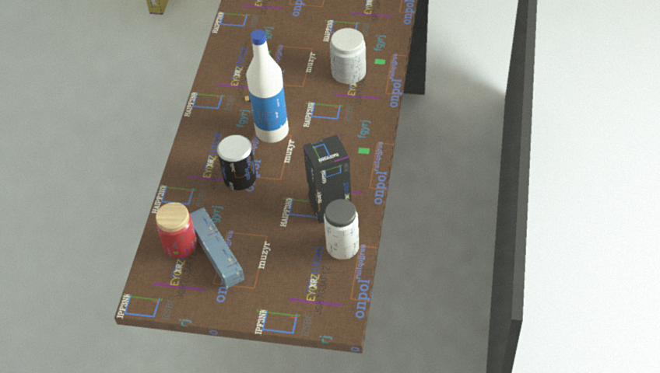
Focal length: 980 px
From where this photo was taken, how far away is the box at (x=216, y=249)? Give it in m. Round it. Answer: 2.0
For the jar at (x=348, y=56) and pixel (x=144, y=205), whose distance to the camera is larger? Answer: pixel (x=144, y=205)
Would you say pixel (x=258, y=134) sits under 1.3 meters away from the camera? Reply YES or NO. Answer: NO
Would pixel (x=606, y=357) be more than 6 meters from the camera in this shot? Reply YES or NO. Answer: NO
